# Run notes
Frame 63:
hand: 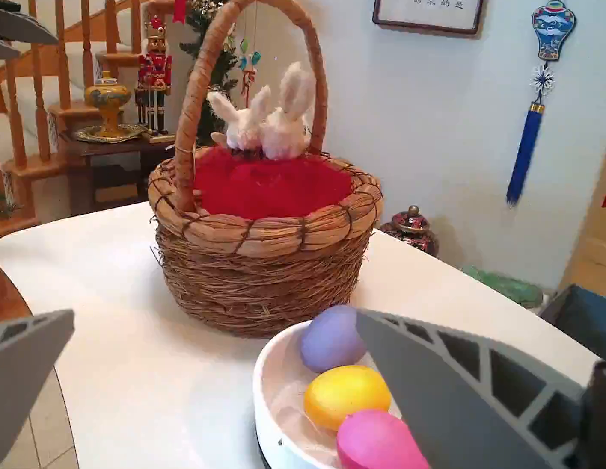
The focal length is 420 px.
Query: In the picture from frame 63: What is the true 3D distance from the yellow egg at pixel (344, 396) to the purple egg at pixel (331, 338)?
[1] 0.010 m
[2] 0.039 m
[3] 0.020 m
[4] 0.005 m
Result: 2
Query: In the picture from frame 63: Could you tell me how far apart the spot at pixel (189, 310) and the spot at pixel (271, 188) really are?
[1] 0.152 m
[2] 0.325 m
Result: 1
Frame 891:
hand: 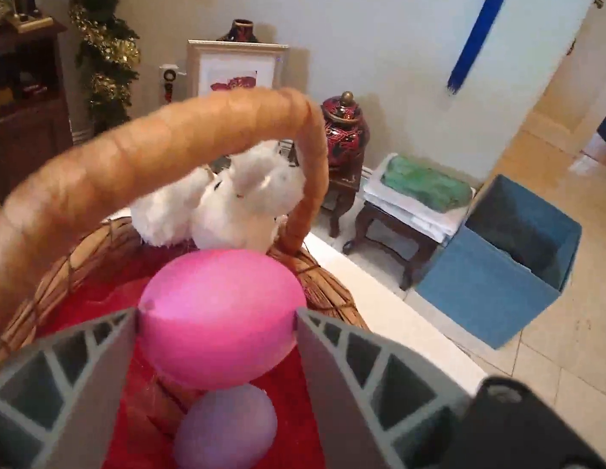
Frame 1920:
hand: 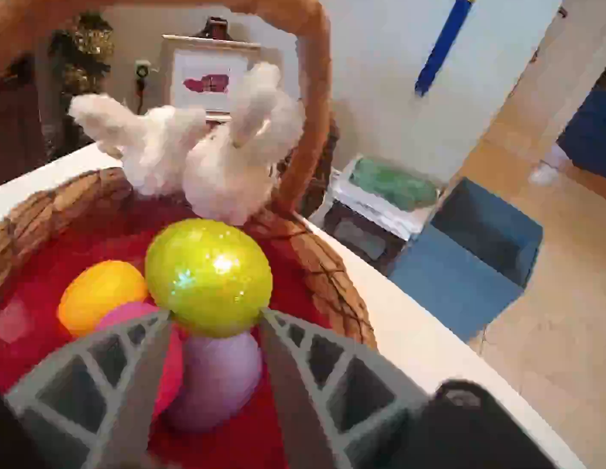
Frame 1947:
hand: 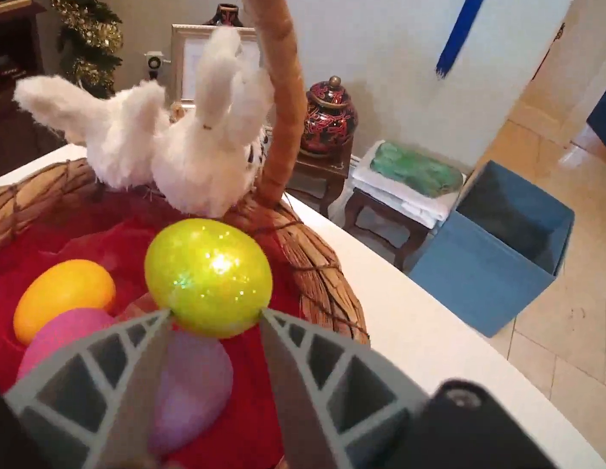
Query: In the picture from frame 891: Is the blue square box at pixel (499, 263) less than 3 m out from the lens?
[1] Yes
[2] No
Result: 1
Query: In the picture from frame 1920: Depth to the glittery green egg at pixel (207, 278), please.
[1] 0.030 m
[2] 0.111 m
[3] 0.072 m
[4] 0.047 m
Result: 2
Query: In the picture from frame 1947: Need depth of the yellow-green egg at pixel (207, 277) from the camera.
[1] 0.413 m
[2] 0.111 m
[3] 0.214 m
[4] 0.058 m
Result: 2
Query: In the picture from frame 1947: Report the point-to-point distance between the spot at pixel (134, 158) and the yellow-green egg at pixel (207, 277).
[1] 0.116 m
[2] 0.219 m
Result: 1
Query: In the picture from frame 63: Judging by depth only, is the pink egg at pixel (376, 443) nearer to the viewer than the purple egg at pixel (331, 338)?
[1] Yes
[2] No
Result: 1
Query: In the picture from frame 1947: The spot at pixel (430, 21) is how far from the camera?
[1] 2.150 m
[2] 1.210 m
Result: 2
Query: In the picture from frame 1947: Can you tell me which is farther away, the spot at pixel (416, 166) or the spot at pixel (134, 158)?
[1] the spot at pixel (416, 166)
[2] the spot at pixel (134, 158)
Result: 1
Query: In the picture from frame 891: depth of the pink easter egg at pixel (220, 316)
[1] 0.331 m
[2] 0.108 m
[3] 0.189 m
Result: 2
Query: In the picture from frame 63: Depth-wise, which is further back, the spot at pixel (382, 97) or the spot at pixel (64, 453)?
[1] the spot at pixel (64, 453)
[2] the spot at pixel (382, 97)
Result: 2
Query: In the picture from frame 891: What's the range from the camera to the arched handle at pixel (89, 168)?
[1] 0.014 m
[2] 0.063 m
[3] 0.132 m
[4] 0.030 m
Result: 2
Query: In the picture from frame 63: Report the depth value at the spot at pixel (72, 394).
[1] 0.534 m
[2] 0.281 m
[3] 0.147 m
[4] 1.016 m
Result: 2
